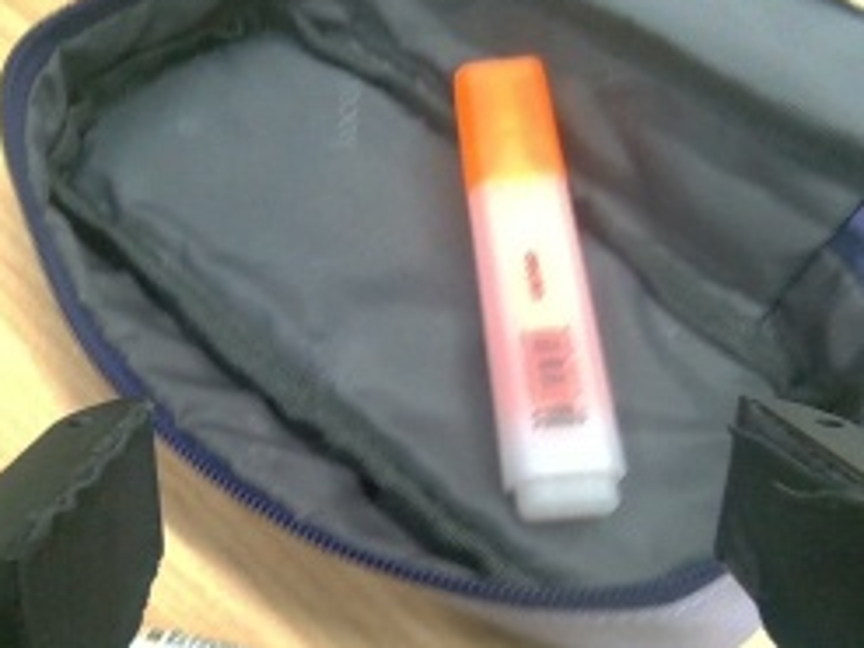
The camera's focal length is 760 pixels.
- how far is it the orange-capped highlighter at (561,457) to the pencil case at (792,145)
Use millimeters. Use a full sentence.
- The Euclidean distance from the orange-capped highlighter at (561,457) to the pencil case at (792,145) measures 95 mm.
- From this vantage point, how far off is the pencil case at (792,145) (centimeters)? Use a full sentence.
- From the viewpoint of this photo, the pencil case at (792,145) is 17.7 cm away.
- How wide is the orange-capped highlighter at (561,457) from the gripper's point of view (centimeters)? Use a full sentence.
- The estimated width of the orange-capped highlighter at (561,457) is 2.5 cm.
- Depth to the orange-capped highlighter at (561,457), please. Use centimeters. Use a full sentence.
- The orange-capped highlighter at (561,457) has a depth from the camera of 15.9 cm.
